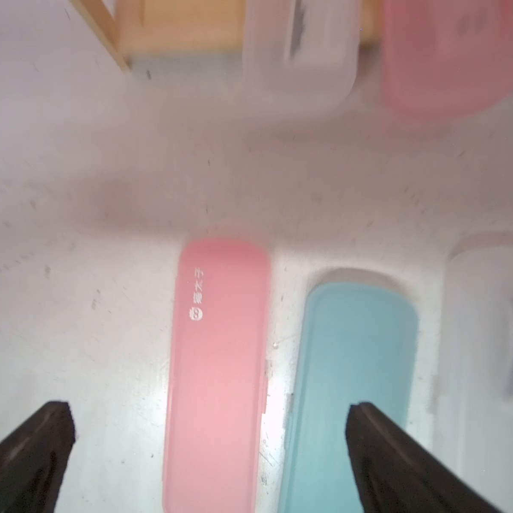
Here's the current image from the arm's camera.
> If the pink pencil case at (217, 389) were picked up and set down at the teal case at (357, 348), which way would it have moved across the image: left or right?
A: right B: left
A
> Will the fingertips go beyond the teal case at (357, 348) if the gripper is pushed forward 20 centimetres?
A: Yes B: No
A
